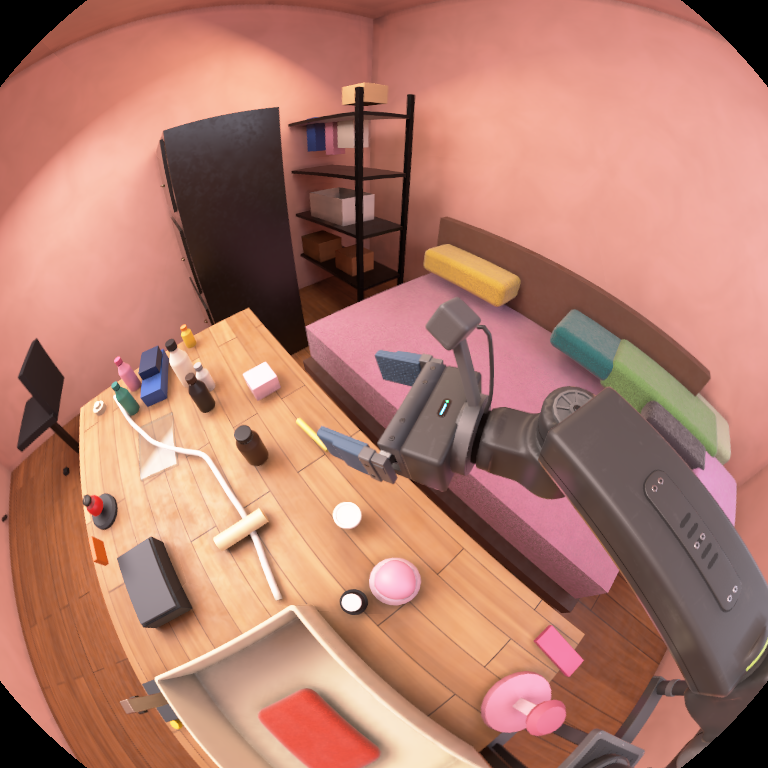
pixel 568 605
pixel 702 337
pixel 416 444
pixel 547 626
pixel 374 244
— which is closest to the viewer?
pixel 416 444

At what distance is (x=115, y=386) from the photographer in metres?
0.63

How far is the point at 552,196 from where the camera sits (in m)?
1.27

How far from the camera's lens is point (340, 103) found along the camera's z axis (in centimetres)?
156.4

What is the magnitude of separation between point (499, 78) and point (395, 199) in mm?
1395

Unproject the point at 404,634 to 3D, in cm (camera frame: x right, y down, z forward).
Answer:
(3.9, 47.7, 41.3)

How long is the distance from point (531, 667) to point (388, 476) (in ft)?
1.93

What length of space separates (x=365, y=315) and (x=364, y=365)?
1.310 feet

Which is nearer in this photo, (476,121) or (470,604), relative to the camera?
(470,604)

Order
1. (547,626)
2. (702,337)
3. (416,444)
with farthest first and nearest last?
(702,337) → (547,626) → (416,444)

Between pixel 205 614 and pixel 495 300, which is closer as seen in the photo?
pixel 205 614

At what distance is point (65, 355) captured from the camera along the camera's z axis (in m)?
1.23

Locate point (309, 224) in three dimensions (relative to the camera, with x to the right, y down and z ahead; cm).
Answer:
(-64.1, -137.1, 220.5)

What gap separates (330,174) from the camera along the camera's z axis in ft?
4.90

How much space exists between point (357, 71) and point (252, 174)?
1.65m

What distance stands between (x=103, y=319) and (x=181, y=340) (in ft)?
2.35

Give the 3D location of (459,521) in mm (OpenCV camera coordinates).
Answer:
(332, 605, 1162)

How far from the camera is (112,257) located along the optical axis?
4.007 feet

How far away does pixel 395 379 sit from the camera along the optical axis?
12.58 inches

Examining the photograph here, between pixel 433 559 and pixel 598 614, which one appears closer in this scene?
pixel 433 559

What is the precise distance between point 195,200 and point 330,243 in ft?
4.32

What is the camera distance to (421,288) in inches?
72.07

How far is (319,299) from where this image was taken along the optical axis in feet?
8.01
